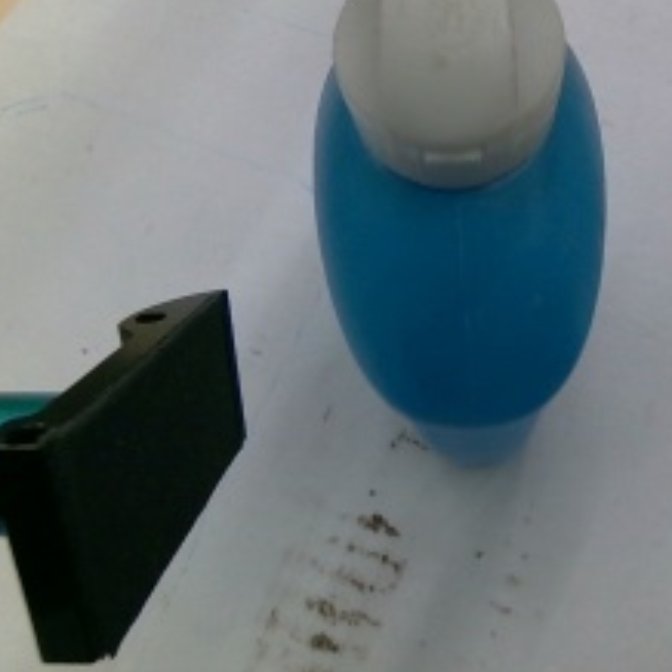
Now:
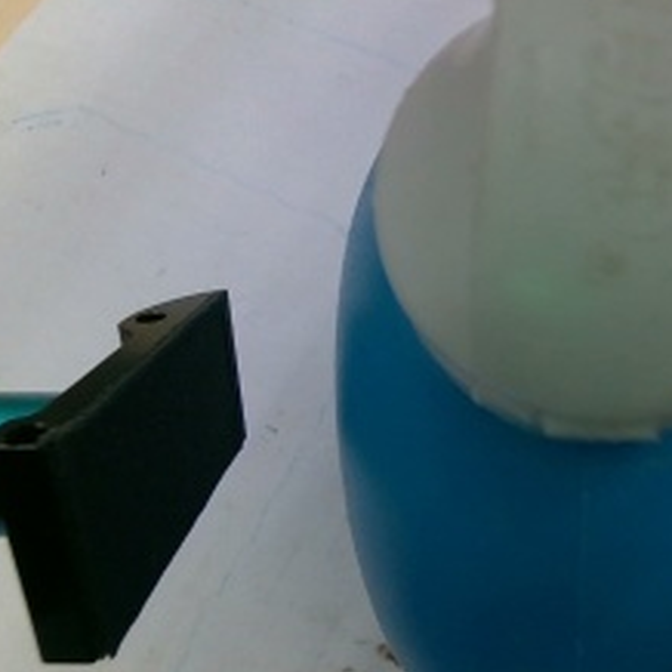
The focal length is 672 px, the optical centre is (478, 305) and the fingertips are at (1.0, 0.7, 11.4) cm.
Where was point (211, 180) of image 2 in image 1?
[185, 148]
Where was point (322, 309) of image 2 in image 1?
[291, 249]
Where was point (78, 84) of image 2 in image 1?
[59, 73]
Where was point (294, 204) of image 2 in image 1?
[260, 164]
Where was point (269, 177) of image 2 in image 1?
[236, 142]
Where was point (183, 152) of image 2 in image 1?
[159, 126]
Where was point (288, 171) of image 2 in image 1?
[252, 136]
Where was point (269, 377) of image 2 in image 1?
[249, 308]
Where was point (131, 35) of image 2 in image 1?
[102, 28]
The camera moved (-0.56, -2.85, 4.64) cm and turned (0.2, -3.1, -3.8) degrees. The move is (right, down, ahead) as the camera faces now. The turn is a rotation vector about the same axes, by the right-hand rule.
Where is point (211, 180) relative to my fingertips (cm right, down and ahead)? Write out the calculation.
Same point in image 1: (185, 148)
Lens distortion: small
Without the rotation = (185, 148) rotated by (-0.2, 3.1, 3.8) degrees = (238, 136)
Disparity in y = 136 - 180 = -44 px
Pixels from centre = 136 - 305 = -169 px
Depth = (focal length · move down - pixels from centre · move ahead) / disparity = (672 · (-2.85) - (-169) · 4.64) / (-44) = (-1915.2 - (-784.16)) / (-44) = -1131.04 / (-44) = 25.7 cm
Right of the camera = (x - centre x) · depth / focal length = (211 - 478) · 25.7 / 672 = -10.2 cm
Down from the camera = (y - centre y) · depth / focal length = (180 - 305) · 25.7 / 672 = -4.8 cm
Offset = (right, down, depth) - fingertips = (-10.2, -4.8, 25.7) - (1.0, 0.7, 11.4) = (-11.2, -5.5, 14.3) cm
If I closed now, would that point be between the fingertips? no
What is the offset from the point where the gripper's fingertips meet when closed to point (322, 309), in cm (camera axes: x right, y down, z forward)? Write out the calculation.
Same point in image 1: (291, 249)
Lens distortion: small
Without the rotation = (291, 249) rotated by (-0.2, 3.1, 3.8) degrees = (334, 241)
Disparity in y = 241 - 309 = -68 px
Pixels from centre = 241 - 305 = -64 px
Depth = (focal length · move down - pixels from centre · move ahead) / disparity = (672 · (-2.85) - (-64) · 4.64) / (-68) = (-1915.2 - (-296.96)) / (-68) = -1618.24 / (-68) = 23.8 cm
Right of the camera = (x - centre x) · depth / focal length = (322 - 478) · 23.8 / 672 = -5.5 cm
Down from the camera = (y - centre y) · depth / focal length = (309 - 305) · 23.8 / 672 = 0.1 cm
Offset = (right, down, depth) - fingertips = (-5.5, 0.1, 23.8) - (1.0, 0.7, 11.4) = (-6.5, -0.6, 12.4) cm
If I closed now, would that point be between the fingertips? no
